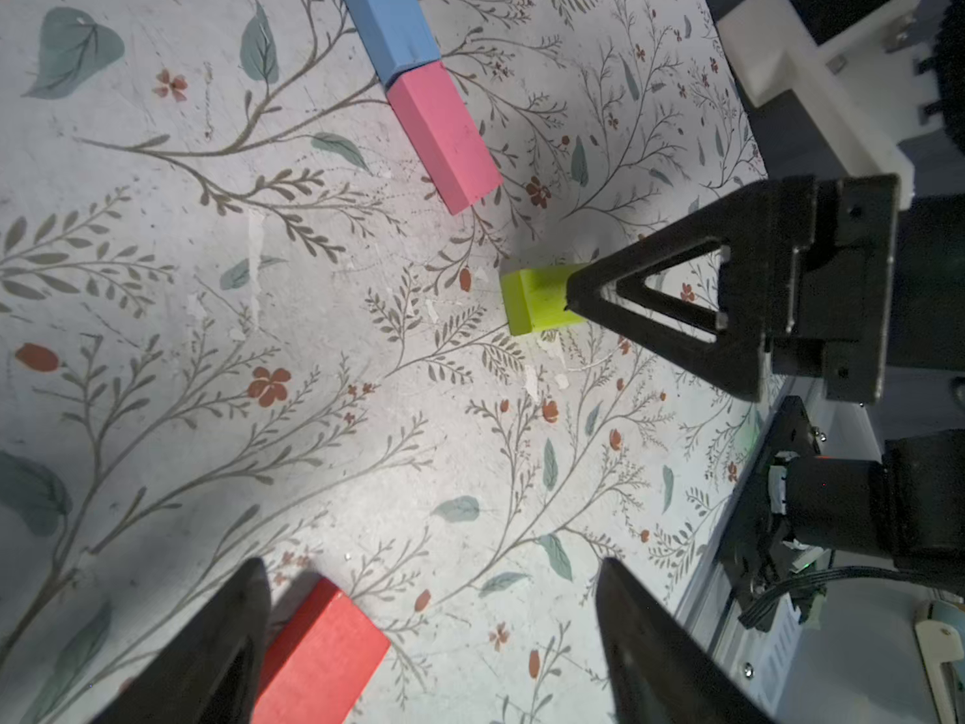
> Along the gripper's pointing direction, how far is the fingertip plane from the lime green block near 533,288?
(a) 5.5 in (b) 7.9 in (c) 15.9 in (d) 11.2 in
a
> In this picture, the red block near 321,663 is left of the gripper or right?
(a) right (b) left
b
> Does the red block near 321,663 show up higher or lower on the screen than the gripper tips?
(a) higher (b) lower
b
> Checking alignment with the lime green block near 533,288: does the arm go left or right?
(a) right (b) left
a
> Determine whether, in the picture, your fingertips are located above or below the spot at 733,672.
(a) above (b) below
a
